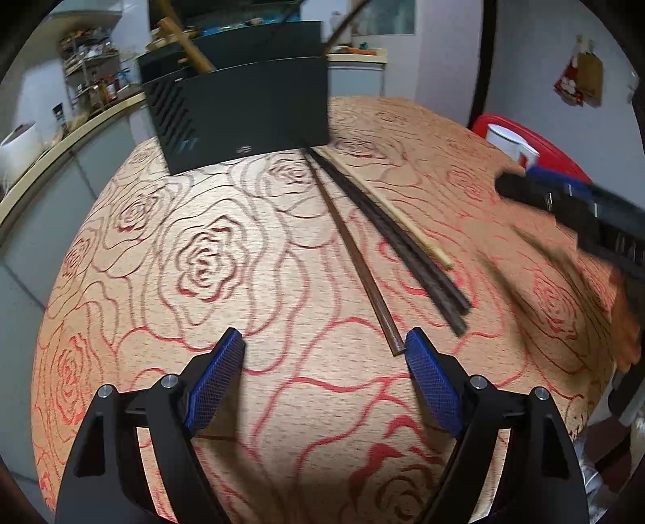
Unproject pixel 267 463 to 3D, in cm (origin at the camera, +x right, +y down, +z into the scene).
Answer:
(-2.4, 8.6, 8.2)

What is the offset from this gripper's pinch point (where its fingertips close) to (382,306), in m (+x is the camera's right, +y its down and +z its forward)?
(0.034, -0.013, 0.004)

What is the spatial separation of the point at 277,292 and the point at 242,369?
0.160ft

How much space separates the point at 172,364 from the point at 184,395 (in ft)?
0.192

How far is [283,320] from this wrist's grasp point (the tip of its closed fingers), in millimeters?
21

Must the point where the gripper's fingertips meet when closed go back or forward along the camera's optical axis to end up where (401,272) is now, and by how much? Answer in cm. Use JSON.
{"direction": "forward", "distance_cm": 2.0}

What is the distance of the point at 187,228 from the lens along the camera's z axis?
184 millimetres

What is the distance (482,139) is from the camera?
34.2cm

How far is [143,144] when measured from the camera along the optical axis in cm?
38.2

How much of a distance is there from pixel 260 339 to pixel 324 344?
3.3cm

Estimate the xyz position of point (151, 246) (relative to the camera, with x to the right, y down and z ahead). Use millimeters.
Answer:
(-142, -17, 172)

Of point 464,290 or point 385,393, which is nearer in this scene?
point 385,393

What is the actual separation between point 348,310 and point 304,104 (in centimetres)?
22.9

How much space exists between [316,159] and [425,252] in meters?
0.158

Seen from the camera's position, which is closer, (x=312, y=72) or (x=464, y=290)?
(x=464, y=290)

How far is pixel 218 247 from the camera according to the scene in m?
0.167

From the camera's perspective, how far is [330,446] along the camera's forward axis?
8.8cm

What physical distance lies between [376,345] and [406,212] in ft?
0.383

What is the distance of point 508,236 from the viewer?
0.569ft

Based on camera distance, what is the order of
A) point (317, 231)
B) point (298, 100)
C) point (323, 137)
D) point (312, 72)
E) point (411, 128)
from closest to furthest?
point (317, 231) → point (312, 72) → point (298, 100) → point (323, 137) → point (411, 128)

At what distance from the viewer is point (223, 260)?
15.9 centimetres

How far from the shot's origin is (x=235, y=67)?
179 millimetres

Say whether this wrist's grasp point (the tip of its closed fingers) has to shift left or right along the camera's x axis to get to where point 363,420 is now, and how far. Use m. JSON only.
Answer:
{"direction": "right", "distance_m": 0.019}

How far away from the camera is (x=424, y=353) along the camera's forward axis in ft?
0.306

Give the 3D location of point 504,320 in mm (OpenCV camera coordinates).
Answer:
(116, 34, 124)

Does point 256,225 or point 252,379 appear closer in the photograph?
point 252,379

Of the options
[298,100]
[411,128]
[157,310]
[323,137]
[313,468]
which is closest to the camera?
[313,468]
